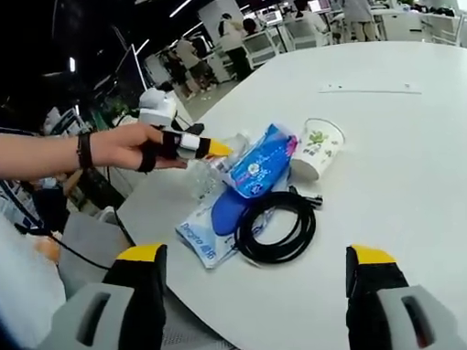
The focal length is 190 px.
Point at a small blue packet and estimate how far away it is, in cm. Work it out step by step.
Position in the image: (259, 168)
Endpoints: (238, 193), (291, 133)
Apparent span = √((291 - 238)² + (193 - 133)²) = 80 px
True span ≈ 13.5 cm
Depth = focal length · true span / apparent span = 190 · 13.5 / 80 = 32.1 cm
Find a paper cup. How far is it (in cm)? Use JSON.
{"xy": [322, 138], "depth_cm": 27.3}
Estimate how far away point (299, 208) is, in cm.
25.4
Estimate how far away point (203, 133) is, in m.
0.613
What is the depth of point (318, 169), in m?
0.260
